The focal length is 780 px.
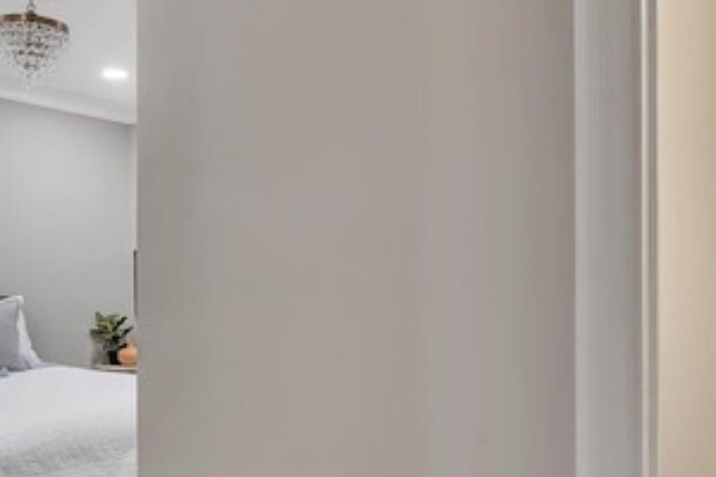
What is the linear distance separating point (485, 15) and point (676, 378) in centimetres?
149

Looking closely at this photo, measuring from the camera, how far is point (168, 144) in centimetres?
161

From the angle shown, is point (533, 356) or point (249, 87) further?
point (249, 87)

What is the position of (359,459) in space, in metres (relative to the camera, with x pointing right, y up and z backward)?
(0.00, -0.39, -1.35)

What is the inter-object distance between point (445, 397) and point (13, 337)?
400cm

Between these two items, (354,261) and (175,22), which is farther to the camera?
(175,22)

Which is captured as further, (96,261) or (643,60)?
(96,261)

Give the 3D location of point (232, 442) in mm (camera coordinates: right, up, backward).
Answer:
(-246, -400, -1506)

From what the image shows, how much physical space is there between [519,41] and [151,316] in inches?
36.3

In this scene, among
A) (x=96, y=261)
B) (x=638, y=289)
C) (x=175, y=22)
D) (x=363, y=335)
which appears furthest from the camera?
(x=96, y=261)

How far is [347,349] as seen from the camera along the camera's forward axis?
1368 millimetres

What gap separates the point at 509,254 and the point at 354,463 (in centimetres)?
46

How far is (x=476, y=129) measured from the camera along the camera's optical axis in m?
1.26

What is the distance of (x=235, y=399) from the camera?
1.50 m

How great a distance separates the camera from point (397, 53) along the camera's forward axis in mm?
1339

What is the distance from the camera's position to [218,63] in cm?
155

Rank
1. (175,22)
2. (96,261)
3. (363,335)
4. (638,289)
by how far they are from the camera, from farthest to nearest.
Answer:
1. (96,261)
2. (175,22)
3. (363,335)
4. (638,289)

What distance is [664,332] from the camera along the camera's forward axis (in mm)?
2339

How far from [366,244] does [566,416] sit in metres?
0.44

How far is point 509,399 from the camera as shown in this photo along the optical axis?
1209mm

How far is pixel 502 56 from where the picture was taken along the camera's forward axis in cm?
124

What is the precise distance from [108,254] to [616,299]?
522 cm

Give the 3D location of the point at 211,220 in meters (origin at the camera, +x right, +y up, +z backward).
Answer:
(-0.29, 0.03, -1.55)
